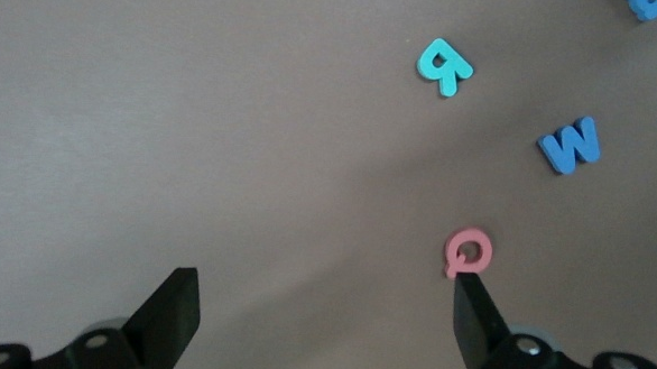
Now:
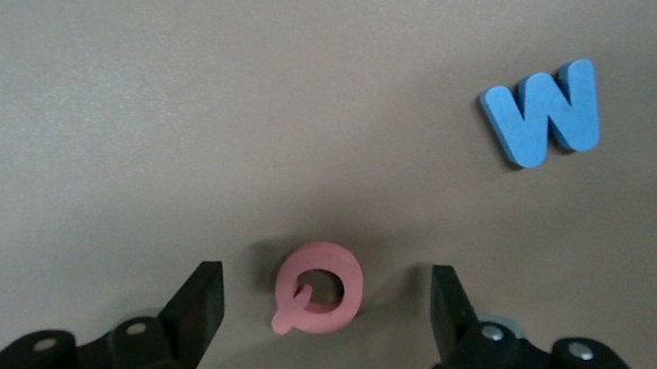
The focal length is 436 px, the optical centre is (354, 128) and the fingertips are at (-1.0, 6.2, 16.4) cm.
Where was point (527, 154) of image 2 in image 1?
[565, 166]
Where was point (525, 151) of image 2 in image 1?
[564, 165]
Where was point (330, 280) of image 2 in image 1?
[473, 246]
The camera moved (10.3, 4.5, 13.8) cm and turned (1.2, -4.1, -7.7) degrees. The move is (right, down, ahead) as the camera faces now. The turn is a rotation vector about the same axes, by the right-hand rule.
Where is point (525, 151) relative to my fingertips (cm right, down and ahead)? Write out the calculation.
Match in image 1: (564, 165)
Lens distortion: too large to triangulate
Estimated depth ≈ 14.9 cm
Right of the camera = (x - centre x) * depth / focal length = (525 - 354) * 14.9 / 436 = 5.8 cm
Down from the camera = (y - centre y) * depth / focal length = (151 - 128) * 14.9 / 436 = 0.8 cm
From the fingertips = (right, down, depth) - fingertips = (5.8, 0.8, 14.9) - (-1.0, 6.2, 16.4) = (6.8, -5.4, -1.5) cm
Between the fingers? no
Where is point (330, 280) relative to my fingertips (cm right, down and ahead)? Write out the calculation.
Match in image 1: (473, 246)
Lens distortion: small
With the camera's turn undone = (473, 246) rotated by (-1.2, 4.1, 7.7) degrees = (490, 276)
Parallax in x = 490 - 330 = 160 px
Pixels from centre = 490 - 354 = 136 px
Depth = (focal length * move right - pixels from centre * move ahead) / parallax = (436 * 10.3 - 136 * 13.8) / 160 = (4490.8 - 1876.8) / 160 = 2614 / 160 = 16.3 cm
Right of the camera = (x - centre x) * depth / focal length = (330 - 354) * 16.3 / 436 = -0.9 cm
Down from the camera = (y - centre y) * depth / focal length = (280 - 128) * 16.3 / 436 = 5.7 cm
From the fingertips = (right, down, depth) - fingertips = (-0.9, 5.7, 16.3) - (-1.0, 6.2, 16.4) = (0.1, -0.5, -0.1) cm
Between the fingers? yes
